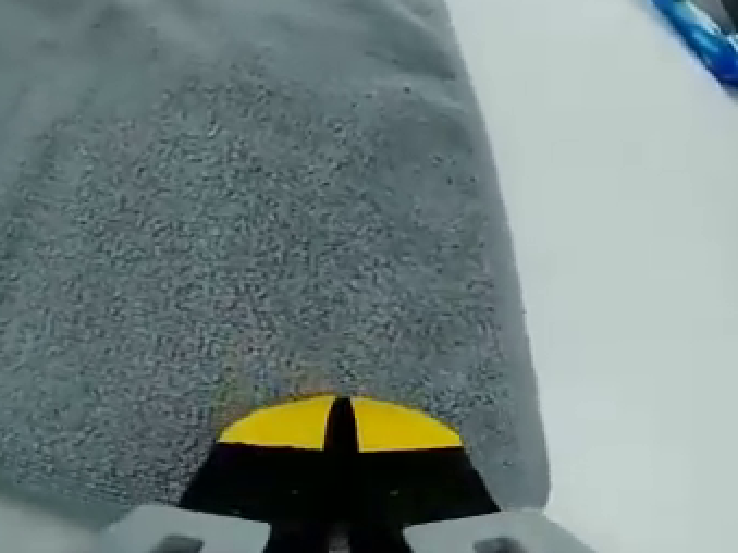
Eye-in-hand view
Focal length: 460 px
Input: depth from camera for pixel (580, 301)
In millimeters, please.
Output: 169 millimeters
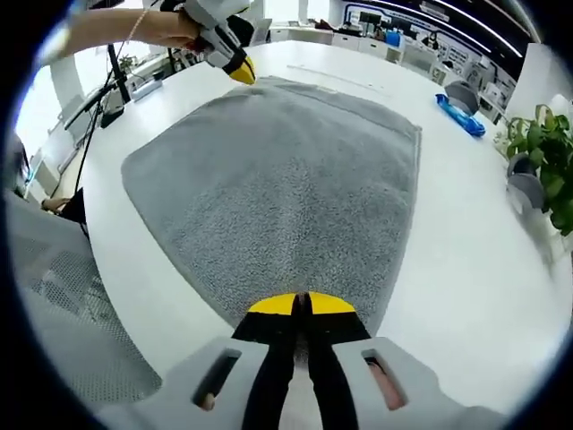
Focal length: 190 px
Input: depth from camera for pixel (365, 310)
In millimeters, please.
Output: 119 millimeters
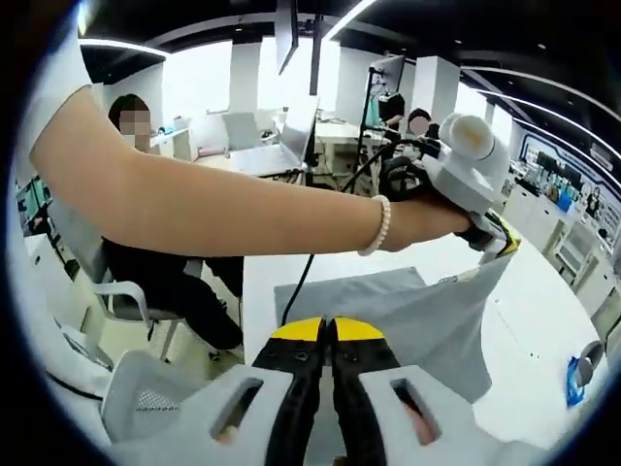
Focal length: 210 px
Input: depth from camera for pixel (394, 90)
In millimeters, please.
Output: 1329 millimeters
